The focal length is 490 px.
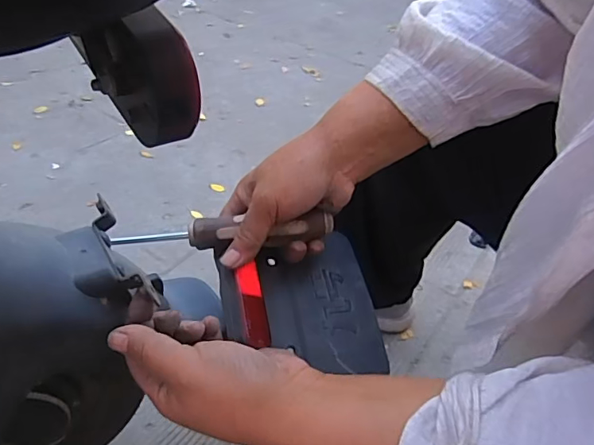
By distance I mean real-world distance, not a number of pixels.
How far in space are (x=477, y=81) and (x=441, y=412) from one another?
0.228m

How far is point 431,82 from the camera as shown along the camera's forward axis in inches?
14.57

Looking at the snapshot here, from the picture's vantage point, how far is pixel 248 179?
15.47 inches

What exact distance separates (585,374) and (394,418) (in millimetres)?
93

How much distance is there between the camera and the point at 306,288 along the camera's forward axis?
0.423 meters

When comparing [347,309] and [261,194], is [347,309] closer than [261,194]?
No

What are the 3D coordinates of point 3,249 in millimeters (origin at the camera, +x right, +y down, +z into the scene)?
(-173, 16, 271)

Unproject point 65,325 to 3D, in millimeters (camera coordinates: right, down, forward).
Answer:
(-139, 62, 279)

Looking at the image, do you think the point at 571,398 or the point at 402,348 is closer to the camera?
the point at 571,398

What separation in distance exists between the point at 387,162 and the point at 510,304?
0.134 m

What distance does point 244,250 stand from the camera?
1.223ft

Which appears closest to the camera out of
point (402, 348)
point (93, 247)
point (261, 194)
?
point (93, 247)

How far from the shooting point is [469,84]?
14.42 inches

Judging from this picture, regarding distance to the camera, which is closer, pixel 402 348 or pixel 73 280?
pixel 73 280

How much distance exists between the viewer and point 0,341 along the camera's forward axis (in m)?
0.249

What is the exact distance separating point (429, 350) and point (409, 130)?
49.3cm

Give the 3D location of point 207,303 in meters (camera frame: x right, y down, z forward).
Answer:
(-0.086, 0.076, 0.458)

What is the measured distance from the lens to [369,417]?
262 millimetres

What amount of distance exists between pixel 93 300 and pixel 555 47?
1.153ft

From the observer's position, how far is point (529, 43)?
362 millimetres

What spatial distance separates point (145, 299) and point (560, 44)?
1.070ft

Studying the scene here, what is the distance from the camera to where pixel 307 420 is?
26.0 centimetres

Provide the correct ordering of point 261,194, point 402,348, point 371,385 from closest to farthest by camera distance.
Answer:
point 371,385
point 261,194
point 402,348
